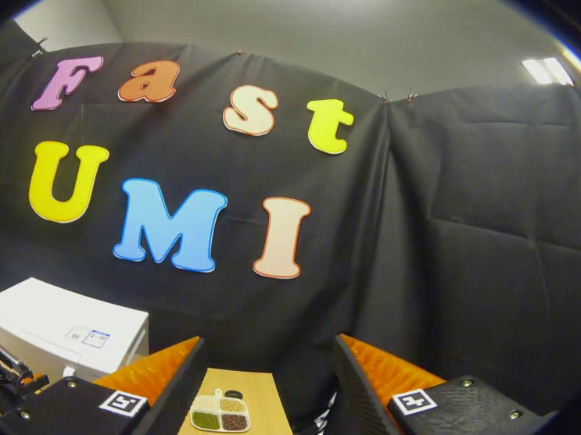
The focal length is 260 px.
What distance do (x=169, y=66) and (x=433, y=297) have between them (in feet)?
4.103

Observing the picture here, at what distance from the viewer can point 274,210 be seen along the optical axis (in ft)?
2.580

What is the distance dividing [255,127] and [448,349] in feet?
3.226

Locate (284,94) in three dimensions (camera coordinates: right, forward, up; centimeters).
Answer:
(-1.3, 84.7, 53.2)

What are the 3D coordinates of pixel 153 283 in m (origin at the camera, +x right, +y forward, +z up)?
(-0.408, 0.642, -0.218)

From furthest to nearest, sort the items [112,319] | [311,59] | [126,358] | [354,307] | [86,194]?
[311,59] → [354,307] → [86,194] → [112,319] → [126,358]

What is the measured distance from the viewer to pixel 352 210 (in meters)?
0.876

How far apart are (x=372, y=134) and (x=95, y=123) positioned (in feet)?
3.462

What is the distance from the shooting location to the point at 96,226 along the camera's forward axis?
0.591 m

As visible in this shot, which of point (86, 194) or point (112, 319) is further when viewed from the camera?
point (86, 194)

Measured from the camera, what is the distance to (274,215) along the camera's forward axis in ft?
2.576

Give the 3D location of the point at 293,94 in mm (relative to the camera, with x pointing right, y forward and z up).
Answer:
(22, 862, 545)

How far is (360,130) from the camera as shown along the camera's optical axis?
3.124ft

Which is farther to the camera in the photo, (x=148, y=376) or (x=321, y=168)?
(x=321, y=168)

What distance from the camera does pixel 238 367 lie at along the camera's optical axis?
0.697 m

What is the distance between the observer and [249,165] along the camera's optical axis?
0.775 meters

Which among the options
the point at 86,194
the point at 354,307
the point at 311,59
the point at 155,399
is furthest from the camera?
the point at 311,59

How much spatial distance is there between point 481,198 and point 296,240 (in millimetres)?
613

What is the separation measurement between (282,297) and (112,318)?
1.699ft

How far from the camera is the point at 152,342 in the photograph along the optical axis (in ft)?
2.024

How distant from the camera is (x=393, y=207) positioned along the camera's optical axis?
2.777ft

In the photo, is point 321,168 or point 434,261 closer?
point 434,261

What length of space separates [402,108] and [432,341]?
104.2cm
